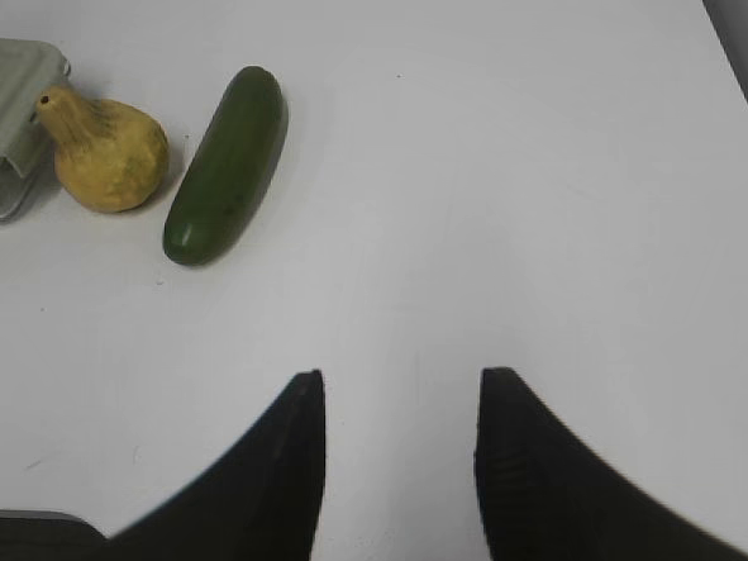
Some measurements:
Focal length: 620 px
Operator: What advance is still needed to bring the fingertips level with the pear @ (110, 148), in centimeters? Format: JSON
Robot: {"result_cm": 30.0}
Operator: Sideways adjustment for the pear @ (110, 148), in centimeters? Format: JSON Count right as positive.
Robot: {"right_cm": -17.8}
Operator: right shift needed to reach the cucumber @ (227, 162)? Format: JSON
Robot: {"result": false}
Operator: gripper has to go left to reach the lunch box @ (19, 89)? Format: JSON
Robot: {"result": true}
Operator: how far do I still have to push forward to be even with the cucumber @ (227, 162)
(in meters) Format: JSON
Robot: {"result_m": 0.316}
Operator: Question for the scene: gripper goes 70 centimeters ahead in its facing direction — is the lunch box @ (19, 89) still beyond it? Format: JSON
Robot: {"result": false}
